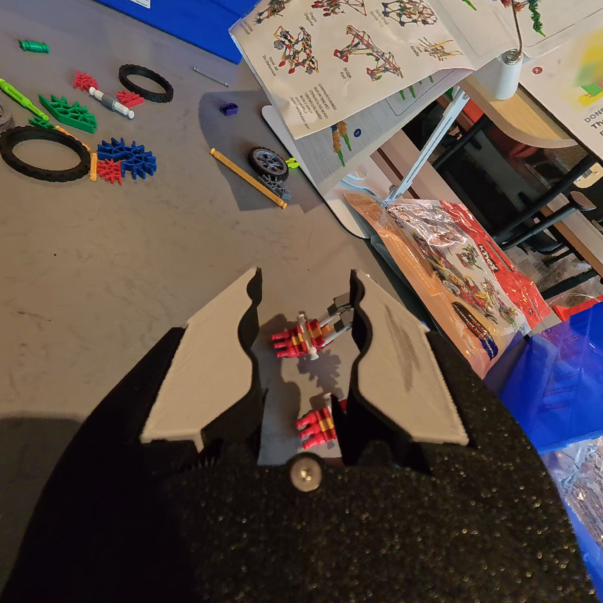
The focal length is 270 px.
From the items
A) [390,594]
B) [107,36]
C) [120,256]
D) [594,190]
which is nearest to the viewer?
[390,594]

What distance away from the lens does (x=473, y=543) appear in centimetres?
4.3

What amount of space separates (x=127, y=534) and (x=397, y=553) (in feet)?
0.14

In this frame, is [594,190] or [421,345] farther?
[594,190]

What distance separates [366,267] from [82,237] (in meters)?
0.24

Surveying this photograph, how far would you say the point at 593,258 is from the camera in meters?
1.18

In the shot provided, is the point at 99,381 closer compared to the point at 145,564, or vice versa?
the point at 145,564

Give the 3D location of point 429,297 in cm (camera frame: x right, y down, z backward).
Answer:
(13.2, -0.5, -27.4)

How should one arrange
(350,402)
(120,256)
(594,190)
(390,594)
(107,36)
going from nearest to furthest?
(390,594) < (350,402) < (120,256) < (107,36) < (594,190)

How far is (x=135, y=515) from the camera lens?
0.05 m

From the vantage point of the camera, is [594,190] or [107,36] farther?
[594,190]

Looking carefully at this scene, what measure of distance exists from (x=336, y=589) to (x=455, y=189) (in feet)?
5.17

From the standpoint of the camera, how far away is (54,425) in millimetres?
127

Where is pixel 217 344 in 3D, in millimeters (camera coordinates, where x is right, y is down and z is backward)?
(-26, 13, -87)

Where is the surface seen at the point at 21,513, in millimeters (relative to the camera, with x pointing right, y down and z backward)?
(-109, 82, -111)

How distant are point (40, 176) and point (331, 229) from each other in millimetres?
232

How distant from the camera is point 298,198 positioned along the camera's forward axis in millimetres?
295

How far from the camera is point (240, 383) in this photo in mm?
74

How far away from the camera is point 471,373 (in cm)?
7.6

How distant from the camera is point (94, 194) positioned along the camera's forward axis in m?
0.19

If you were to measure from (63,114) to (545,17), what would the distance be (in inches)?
14.62

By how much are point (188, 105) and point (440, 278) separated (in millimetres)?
337

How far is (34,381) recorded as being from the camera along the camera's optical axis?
0.13m
